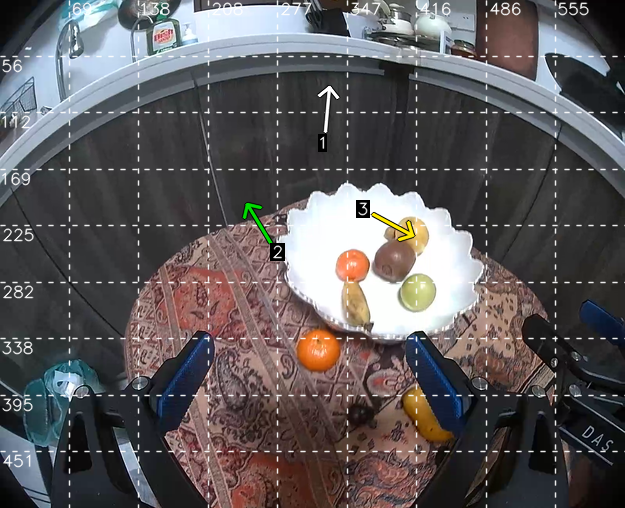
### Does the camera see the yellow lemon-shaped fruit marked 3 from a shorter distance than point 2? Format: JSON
{"value": true}

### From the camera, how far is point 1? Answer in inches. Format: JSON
{"value_in": 14.9}

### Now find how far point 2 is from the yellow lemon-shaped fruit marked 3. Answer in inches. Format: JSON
{"value_in": 12.9}

